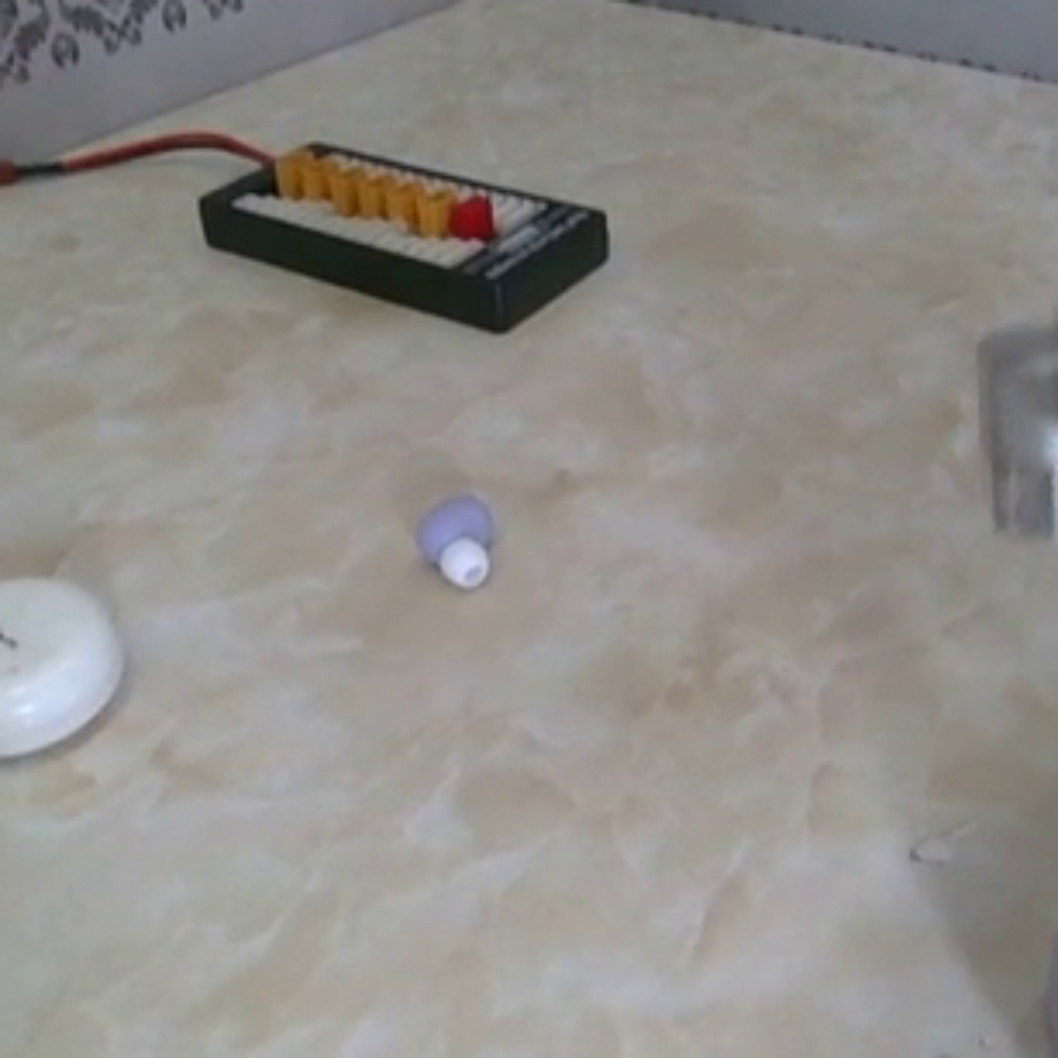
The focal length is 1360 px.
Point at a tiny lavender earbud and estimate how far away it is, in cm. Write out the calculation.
Position in the image: (456, 535)
Opposite edges: (456, 497), (456, 584)
Span in pixels = 584 − 497 = 87 px
Physical span ≈ 2.3 cm
Distance from the camera = focal length × physical span ÷ span in pixels = 1360 × 2.3 ÷ 87 = 36.0 cm
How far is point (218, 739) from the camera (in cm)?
30.7
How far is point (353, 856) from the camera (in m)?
0.279
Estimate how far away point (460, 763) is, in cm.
29.9
